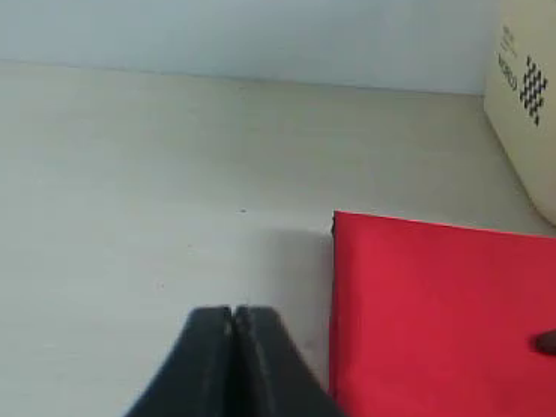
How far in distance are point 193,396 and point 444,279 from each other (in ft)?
1.201

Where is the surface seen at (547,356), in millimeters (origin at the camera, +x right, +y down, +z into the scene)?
(138, 75, 397)

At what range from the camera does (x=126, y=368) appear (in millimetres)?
386

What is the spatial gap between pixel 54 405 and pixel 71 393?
10 mm

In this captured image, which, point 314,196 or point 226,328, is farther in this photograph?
point 314,196

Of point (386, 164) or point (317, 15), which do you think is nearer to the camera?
point (386, 164)

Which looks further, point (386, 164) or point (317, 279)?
point (386, 164)

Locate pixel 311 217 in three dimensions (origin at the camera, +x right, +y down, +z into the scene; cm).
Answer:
(2.3, 0.6, 51.7)

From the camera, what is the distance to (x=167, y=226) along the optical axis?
1.631ft

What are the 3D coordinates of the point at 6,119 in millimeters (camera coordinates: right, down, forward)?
(-232, -76, 620)

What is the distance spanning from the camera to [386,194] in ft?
1.806

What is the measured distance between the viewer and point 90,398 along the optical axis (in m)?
0.368

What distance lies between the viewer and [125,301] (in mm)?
429

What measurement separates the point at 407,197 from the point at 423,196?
0.47 inches

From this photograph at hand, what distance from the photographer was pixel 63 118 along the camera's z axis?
0.629 metres

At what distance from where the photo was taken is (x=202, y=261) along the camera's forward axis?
46.7cm

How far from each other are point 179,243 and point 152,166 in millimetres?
105

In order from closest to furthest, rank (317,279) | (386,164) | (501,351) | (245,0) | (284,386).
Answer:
(284,386)
(501,351)
(317,279)
(386,164)
(245,0)

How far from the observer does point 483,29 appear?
2.233 feet

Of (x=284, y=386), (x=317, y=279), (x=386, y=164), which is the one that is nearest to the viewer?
(x=284, y=386)

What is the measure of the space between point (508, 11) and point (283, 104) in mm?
206

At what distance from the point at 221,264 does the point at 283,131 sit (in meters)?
0.198

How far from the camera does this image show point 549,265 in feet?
1.502
